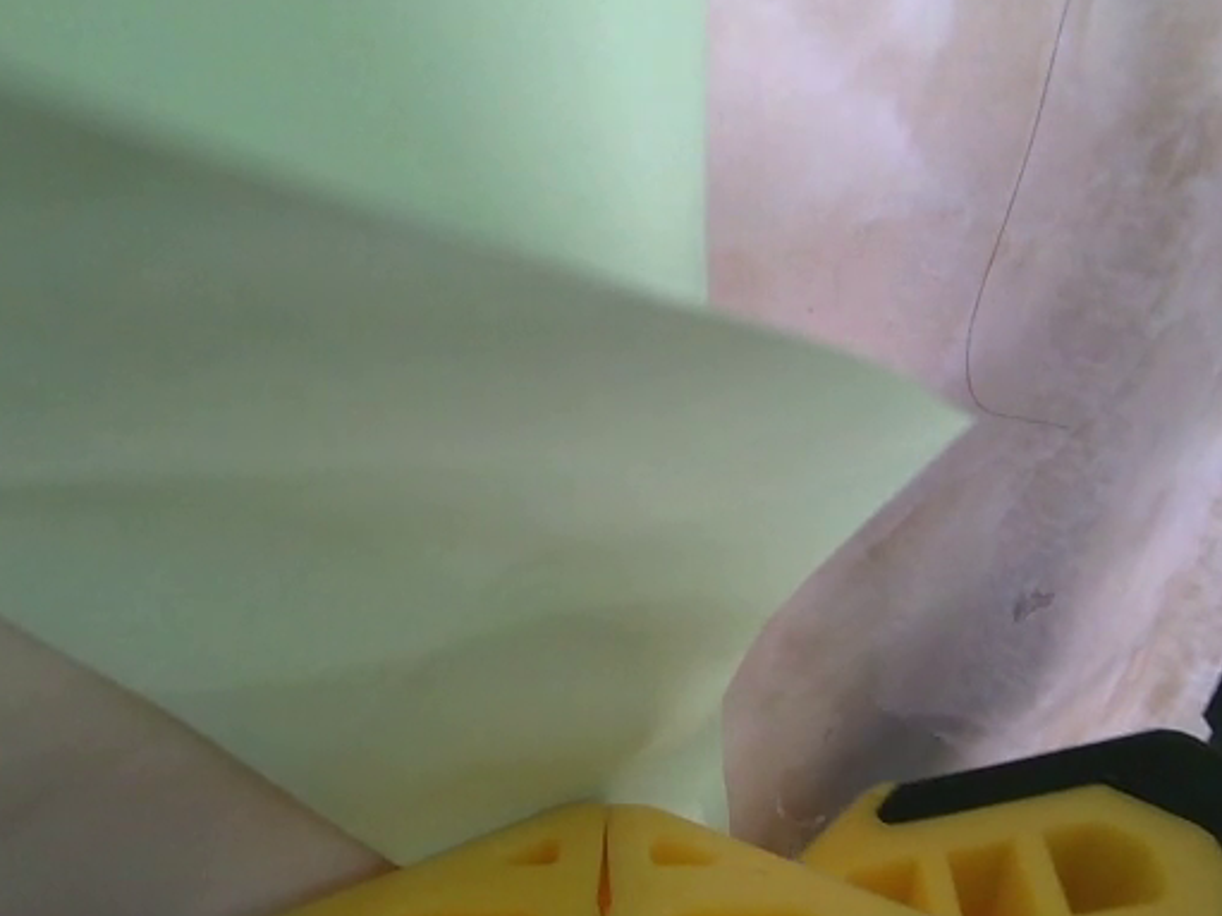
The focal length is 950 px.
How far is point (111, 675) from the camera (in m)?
0.056
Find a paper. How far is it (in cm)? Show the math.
Position in the image: (431, 520)
Edge pixels: (238, 754), (406, 231)
Apparent size = sqrt((406 - 238)^2 + (754 - 231)^2) = 549 px
True size: about 3.6 cm
Distance from the camera = focal length * true size / apparent size = 950 * 3.6 / 549 = 6.2 cm
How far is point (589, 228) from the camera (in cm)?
6.5
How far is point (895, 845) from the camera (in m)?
0.096
